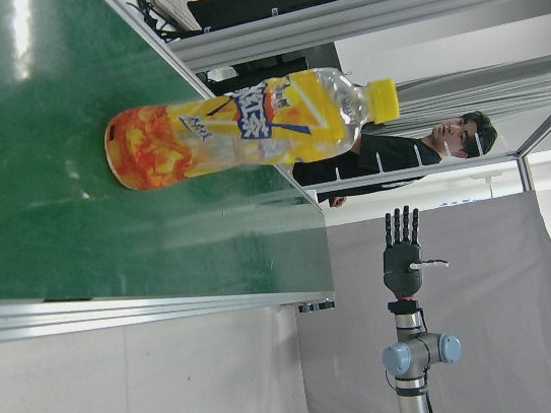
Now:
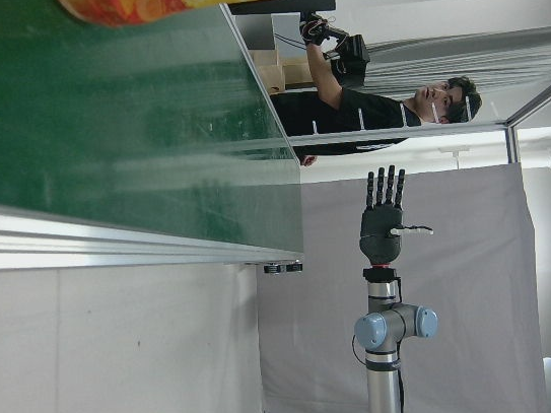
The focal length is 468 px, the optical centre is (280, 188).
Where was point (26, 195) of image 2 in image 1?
[115, 290]
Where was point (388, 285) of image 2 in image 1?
[413, 316]
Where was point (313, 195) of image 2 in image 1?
[339, 236]
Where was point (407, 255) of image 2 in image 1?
[432, 286]
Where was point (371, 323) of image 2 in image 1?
[396, 352]
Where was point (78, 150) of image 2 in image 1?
[138, 260]
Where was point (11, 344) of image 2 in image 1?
[95, 379]
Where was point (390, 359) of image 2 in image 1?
[417, 385]
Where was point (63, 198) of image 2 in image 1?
[132, 288]
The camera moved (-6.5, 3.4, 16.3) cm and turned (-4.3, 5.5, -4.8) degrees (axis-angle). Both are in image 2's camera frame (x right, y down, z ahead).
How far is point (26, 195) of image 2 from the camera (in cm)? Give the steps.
In image 1: (115, 290)
Lens distortion: small
Without the rotation = (115, 290) rotated by (4.3, -5.5, 4.8) degrees = (58, 241)
Disparity in y = 241 - 195 = 46 px
Pixels from centre = 241 - 188 = 53 px
Depth = (focal length × move down - pixels from centre × move ahead) / disparity = (468 × 3.4 - 53 × 16.3) / 46 = (1591.2 - 863.9) / 46 = 727.3 / 46 = 15.8 cm
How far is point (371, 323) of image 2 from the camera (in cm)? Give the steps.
In image 1: (396, 352)
Lens distortion: small
Without the rotation = (396, 352) rotated by (4.3, -5.5, 4.8) degrees = (335, 318)
Disparity in x = 335 - 371 = -36 px
Pixels from centre = 335 - 280 = 55 px
Depth = (focal length × move right - pixels from centre × move ahead) / disparity = (468 × (-6.5) - 55 × 16.3) / (-36) = (-3042 - 896.5) / (-36) = -3938.5 / (-36) = 109.4 cm
